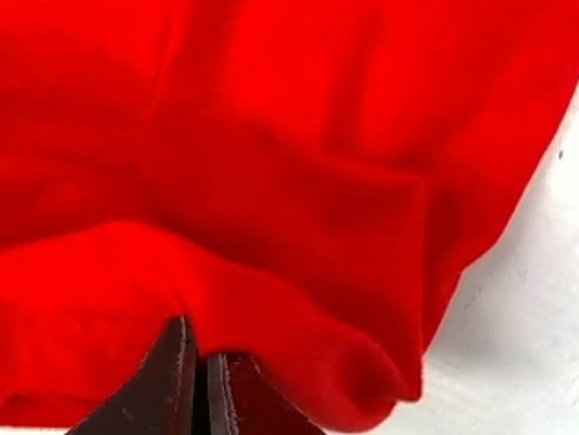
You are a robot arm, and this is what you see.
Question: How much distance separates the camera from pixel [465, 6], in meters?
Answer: Pixel [465, 6] sits about 0.208 meters away.

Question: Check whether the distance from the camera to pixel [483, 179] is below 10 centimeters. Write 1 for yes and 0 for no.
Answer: 0

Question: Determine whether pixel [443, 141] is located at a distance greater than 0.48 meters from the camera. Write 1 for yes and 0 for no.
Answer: 0

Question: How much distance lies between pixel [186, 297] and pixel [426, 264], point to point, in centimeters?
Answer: Looks like 9.7 centimeters.

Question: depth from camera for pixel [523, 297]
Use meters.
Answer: It's 0.219 meters away.

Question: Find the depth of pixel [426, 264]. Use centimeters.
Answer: 21.9 centimeters, roughly.

